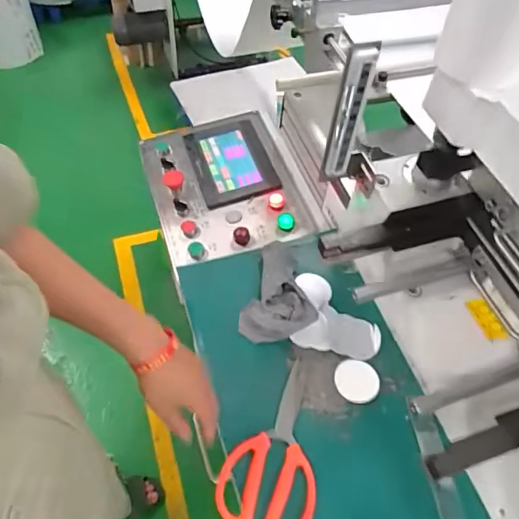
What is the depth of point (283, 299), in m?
0.709
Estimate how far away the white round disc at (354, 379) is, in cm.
66.9
